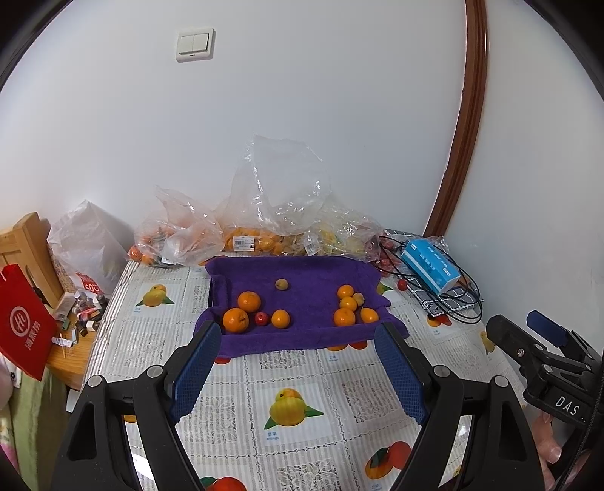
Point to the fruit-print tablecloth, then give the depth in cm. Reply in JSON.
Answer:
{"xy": [295, 378], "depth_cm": 33.2}

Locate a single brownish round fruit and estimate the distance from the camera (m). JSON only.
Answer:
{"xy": [281, 284], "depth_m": 0.472}

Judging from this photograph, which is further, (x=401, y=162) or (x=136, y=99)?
(x=401, y=162)

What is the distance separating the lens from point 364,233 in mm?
425

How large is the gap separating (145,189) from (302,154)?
0.433 meters

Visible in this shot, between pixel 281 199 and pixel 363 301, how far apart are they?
257 millimetres

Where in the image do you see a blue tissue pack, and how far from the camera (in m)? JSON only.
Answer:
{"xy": [430, 266], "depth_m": 0.510}

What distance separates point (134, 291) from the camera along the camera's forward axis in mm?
414

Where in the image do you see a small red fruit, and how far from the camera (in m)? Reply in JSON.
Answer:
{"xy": [261, 318], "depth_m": 0.394}

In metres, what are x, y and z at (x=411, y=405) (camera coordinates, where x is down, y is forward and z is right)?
(0.054, 0.067, 0.042)

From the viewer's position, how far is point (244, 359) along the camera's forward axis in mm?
347

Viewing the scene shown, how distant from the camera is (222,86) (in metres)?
0.409

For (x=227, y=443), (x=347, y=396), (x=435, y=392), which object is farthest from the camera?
(x=347, y=396)

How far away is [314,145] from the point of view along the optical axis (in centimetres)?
54.4

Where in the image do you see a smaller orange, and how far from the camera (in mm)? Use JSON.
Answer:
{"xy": [280, 318], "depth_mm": 390}

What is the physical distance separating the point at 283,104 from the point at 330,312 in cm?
48.7

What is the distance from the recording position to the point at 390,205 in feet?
2.273

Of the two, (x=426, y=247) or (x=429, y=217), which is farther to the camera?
(x=429, y=217)

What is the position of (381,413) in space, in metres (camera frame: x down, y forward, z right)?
(0.231, 0.284, 0.128)

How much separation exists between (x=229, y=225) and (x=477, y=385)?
43.8cm

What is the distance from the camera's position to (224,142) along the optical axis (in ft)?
1.635

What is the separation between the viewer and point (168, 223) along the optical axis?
1.401 ft
